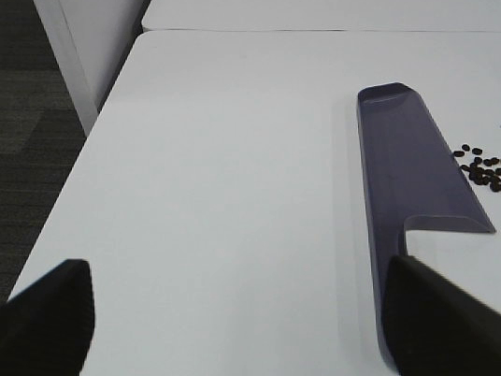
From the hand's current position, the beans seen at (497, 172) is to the right.
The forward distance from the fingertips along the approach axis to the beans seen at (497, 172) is 13.4 inches.
